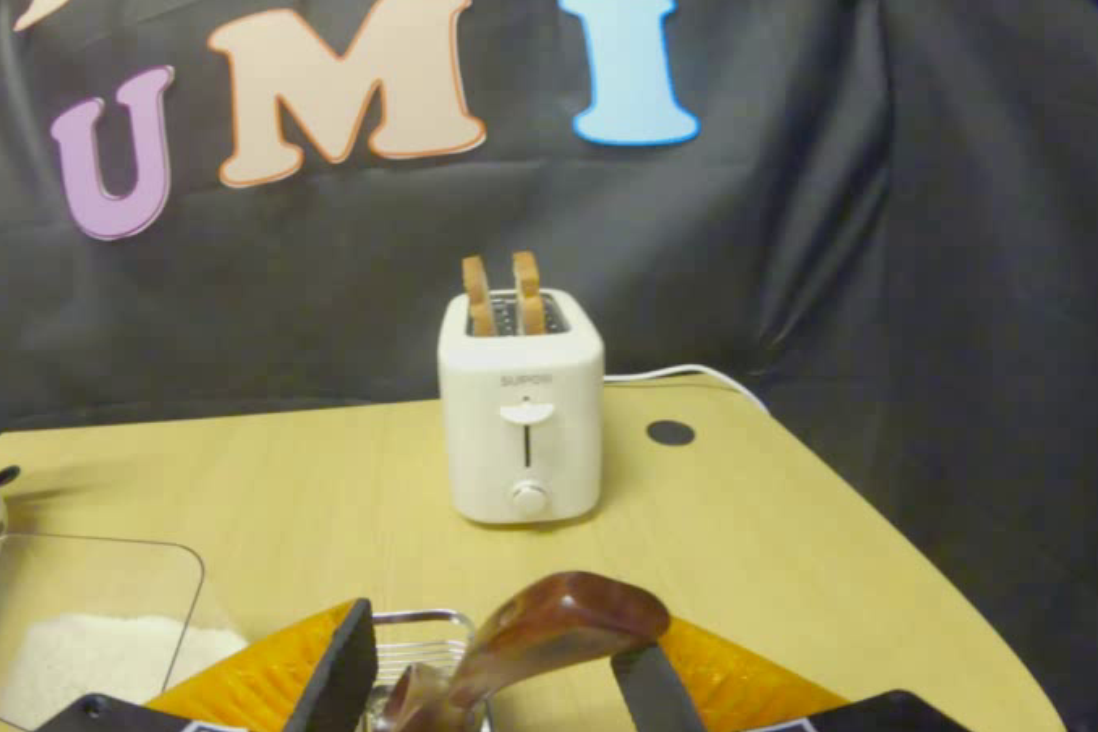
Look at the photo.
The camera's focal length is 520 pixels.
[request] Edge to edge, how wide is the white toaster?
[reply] 11.4 cm
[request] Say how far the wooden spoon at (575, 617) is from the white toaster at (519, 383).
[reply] 26.2 cm
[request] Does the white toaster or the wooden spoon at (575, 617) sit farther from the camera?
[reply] the white toaster
